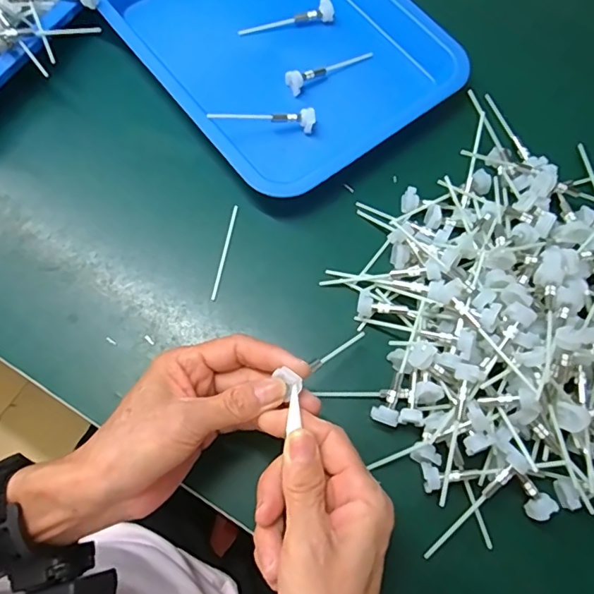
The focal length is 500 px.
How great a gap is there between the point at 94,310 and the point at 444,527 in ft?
0.924

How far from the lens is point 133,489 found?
25.9 cm

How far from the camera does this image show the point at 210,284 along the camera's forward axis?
371 millimetres

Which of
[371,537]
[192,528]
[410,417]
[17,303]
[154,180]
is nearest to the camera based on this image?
[371,537]

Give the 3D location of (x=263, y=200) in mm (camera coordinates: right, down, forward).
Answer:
(-27, -77, 399)

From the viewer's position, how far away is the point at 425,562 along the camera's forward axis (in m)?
0.314

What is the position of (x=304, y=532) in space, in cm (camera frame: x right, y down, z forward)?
(0.3, 10.9, 23.2)

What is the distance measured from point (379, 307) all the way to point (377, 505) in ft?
0.495

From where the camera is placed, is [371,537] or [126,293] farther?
[126,293]

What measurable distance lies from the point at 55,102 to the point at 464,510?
0.453m

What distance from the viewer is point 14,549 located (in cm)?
25.9

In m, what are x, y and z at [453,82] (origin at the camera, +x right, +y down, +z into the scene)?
(0.131, -0.178, 0.416)

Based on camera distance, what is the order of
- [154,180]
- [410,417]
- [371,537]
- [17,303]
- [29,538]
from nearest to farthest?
1. [371,537]
2. [29,538]
3. [410,417]
4. [17,303]
5. [154,180]

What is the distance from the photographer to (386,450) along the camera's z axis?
33.2 cm

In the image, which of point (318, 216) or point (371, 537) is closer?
point (371, 537)

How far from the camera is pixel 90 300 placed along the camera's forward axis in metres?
0.366

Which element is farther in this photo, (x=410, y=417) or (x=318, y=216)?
(x=318, y=216)

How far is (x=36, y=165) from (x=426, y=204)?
319 millimetres

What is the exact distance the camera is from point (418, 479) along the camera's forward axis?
0.327 m

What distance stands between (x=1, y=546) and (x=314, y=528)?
0.541ft

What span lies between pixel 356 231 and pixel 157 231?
0.511ft

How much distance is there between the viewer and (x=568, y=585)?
0.314 m

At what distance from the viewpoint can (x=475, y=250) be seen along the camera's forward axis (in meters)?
0.363
